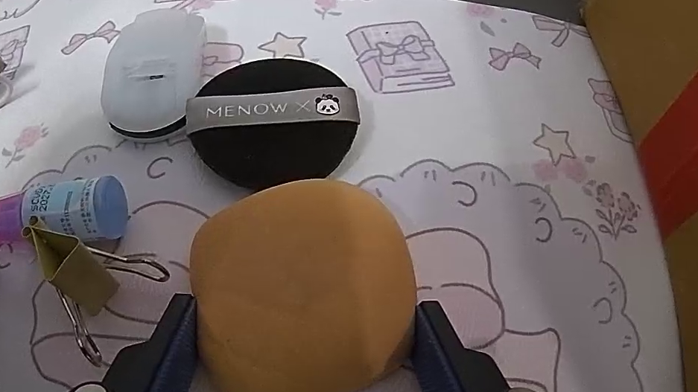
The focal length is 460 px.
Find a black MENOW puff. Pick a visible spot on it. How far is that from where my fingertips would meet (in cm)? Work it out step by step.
Where the fingertips would meet: at (306, 319), depth: about 12.9 cm
Black MENOW puff: at (275, 131), depth: about 14.4 cm
Forward = object depth - fingertip depth = 14.4 - 12.9 = 1.5 cm
Right of the fingertips: about -1.0 cm
Down from the fingertips: about -5.6 cm
Distance = sqrt(forward^2 + right^2 + down^2) = sqrt(1.5^2 + (-1.0)^2 + (-5.6)^2) = 5.9 cm
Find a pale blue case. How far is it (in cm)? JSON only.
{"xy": [152, 76], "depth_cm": 15.9}
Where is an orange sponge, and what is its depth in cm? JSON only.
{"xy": [305, 291], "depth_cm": 11.0}
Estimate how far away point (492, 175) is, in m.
0.153
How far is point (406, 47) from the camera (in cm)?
18.4
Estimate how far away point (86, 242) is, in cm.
12.8
